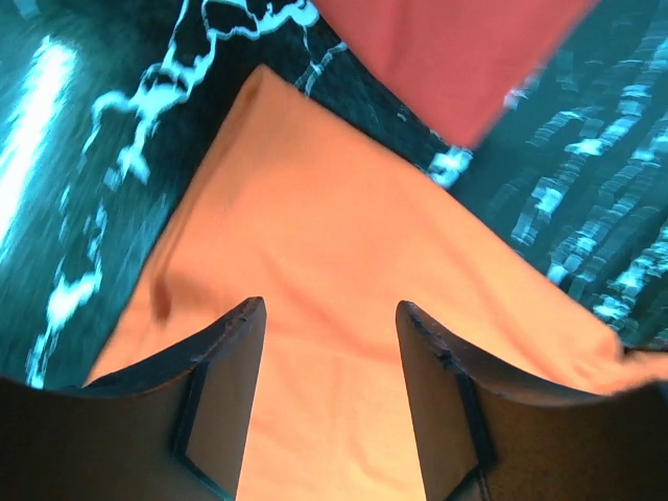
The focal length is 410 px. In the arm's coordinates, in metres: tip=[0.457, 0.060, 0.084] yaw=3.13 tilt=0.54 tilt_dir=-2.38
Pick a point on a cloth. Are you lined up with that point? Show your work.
Cloth: at (300, 214)
Going straight down, the gripper lands at: (279, 234)
Gap right in the picture ≈ 0.010 m
Gap up in the picture ≈ 0.008 m
Picture right, in the arm's axes = (cos(yaw), sin(yaw)) = (cos(3.13), sin(3.13)) = (-1.000, 0.012)
Picture up, in the arm's axes = (-sin(yaw), cos(yaw)) = (-0.012, -1.000)
Move = gap right · picture right + gap up · picture up = 0.010 · (-1.000, 0.012) + 0.008 · (-0.012, -1.000) = (-0.010, -0.008) m
New position = tip + move = (0.457, 0.060) + (-0.010, -0.008) = (0.447, 0.052) m
Length of the move = √((-0.010)² + (-0.008)²) = 0.013 m
Lined up (within 0.02 m)? 0.013 < 0.02, so yes
